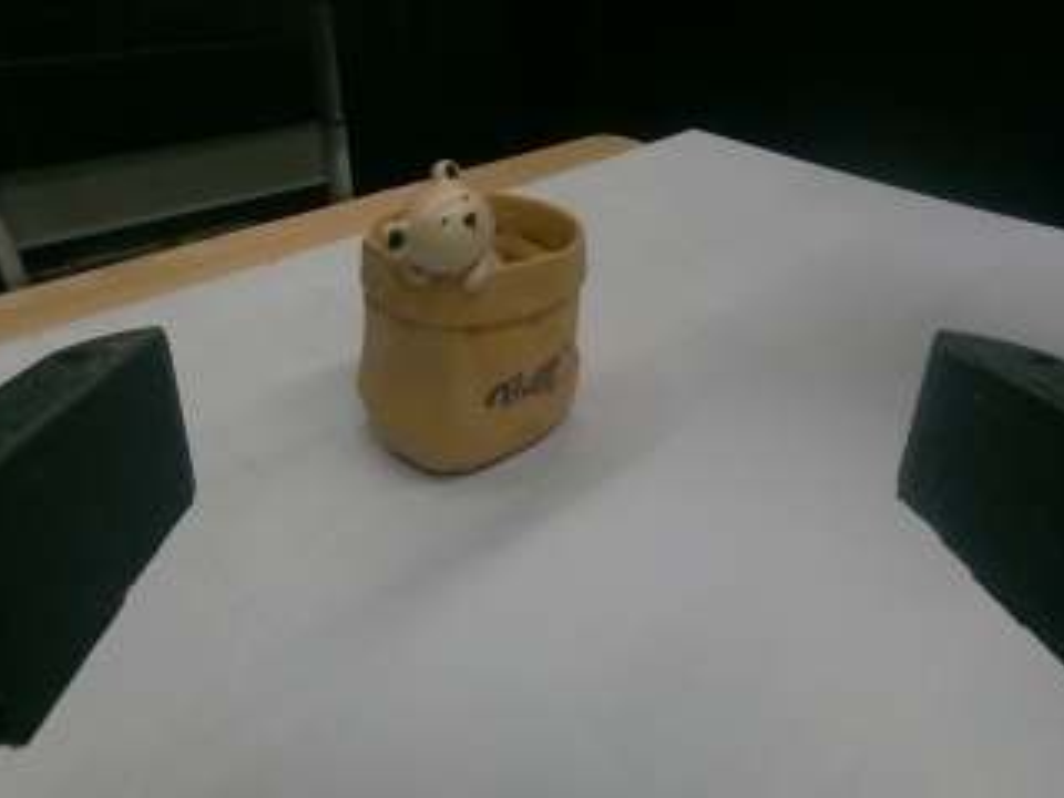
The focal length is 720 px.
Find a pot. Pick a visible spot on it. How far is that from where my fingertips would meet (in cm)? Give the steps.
Where the fingertips would meet: pixel (541, 368), depth ≈ 10.8 cm
Pot: pixel (470, 350), depth ≈ 23.1 cm
Forward = object depth − fingertip depth = 23.1 − 10.8 = 12.3 cm
Right of the fingertips ≈ -1.7 cm
Down from the fingertips ≈ -1.1 cm
Straight-line distance = √(forward² + right² + down²) = √(12.3² + (-1.7)² + (-1.1)²) = 12.5 cm
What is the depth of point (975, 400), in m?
0.078
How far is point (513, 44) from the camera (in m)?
1.444
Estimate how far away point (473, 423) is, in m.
0.245
